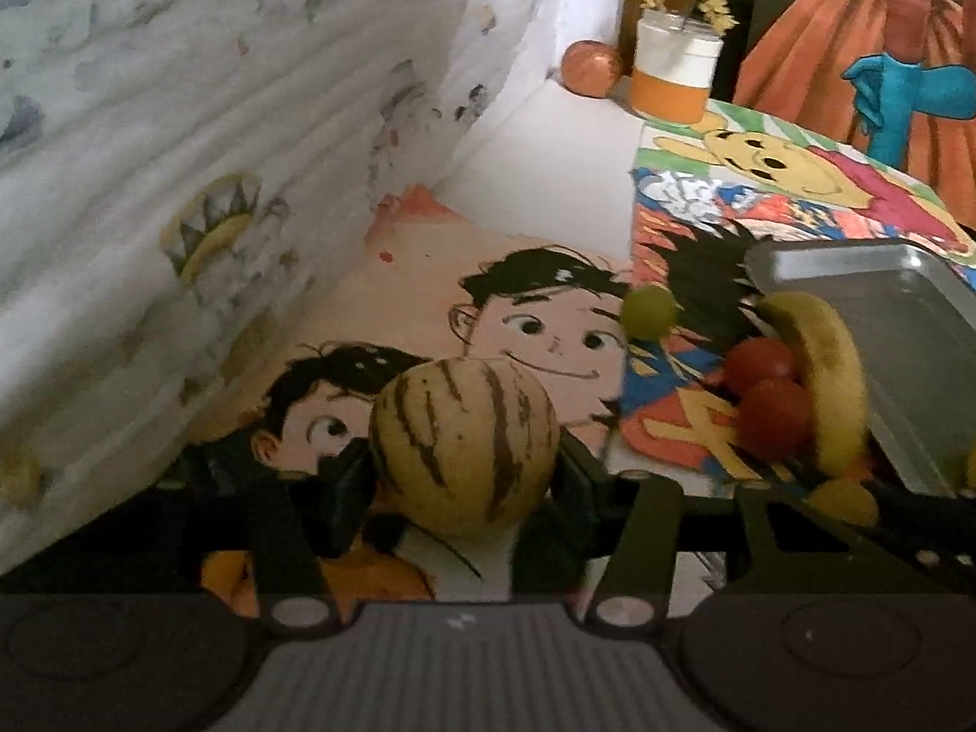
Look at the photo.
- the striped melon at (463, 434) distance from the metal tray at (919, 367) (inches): 11
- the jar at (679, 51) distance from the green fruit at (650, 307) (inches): 13
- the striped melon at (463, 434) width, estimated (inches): 2
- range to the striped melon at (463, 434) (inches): 5
